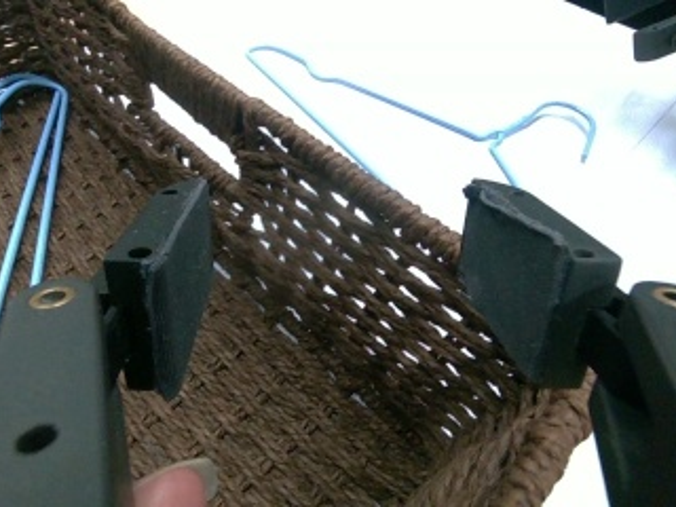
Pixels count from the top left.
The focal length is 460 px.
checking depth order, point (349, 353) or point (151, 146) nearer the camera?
Point (349, 353)
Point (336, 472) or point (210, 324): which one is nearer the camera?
Point (336, 472)
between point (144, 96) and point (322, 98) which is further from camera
Point (322, 98)
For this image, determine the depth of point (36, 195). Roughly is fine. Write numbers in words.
Two hundred sixty-eight millimetres
